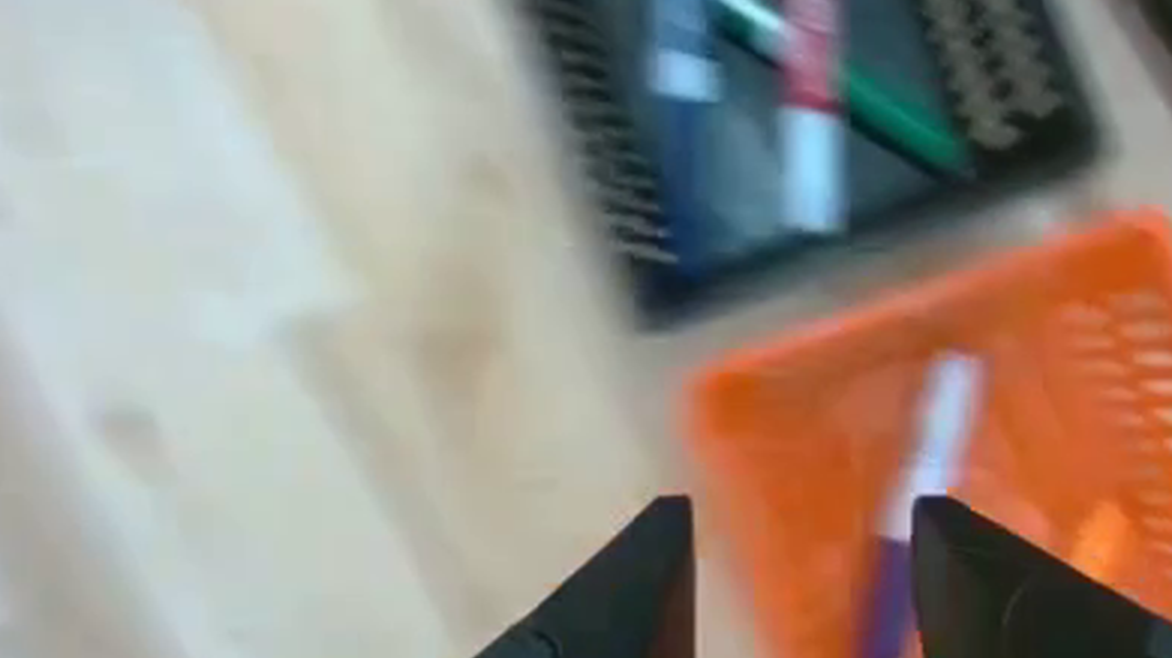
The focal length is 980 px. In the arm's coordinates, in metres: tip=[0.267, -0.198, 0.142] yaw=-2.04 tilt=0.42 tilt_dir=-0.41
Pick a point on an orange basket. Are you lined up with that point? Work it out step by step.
Orange basket: at (1116, 470)
Spot straight below the gripper: (764, 463)
Gap right in the image: about 0.093 m
Gap up in the image: about -0.002 m
Image right, in the arm's axes = (cos(yaw), sin(yaw)) = (cos(-2.04), sin(-2.04)) = (-0.452, -0.892)
Image up, in the arm's axes = (-sin(yaw), cos(yaw)) = (0.892, -0.452)
Move = gap right * image right + gap up * image up = 0.093 * (-0.452, -0.892) + (-0.002) * (0.892, -0.452) = (-0.044, -0.082) m
Target = tip + move = (0.267, -0.198) + (-0.044, -0.082) = (0.223, -0.280) m
Distance to move = sqrt((-0.044)^2 + (-0.082)^2) = 0.093 m
Lined up (within 0.02 m)? 0.093 >= 0.02, so no
